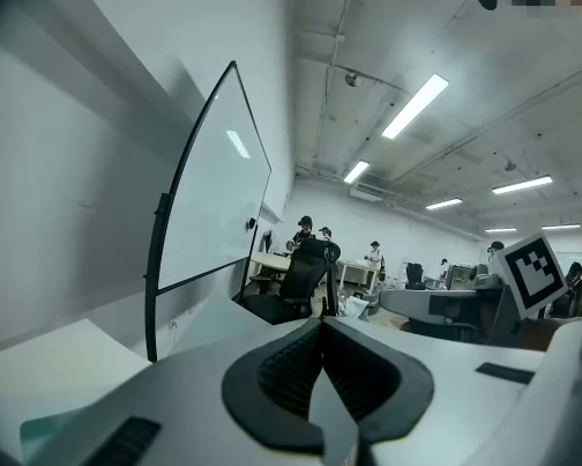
Prompt: how much behind point (316, 271) is point (435, 134)
[A] 104 centimeters
[B] 378 centimeters
[C] 199 centimeters
[D] 55 centimeters
Response: D

Prompt: Tell me if point (284, 304) is beyond 290 centimeters from the camera.
[A] No
[B] Yes
Response: A

Prompt: In terms of distance from the camera, does point (463, 213) exceed point (453, 201)?
[A] Yes
[B] No
Response: A

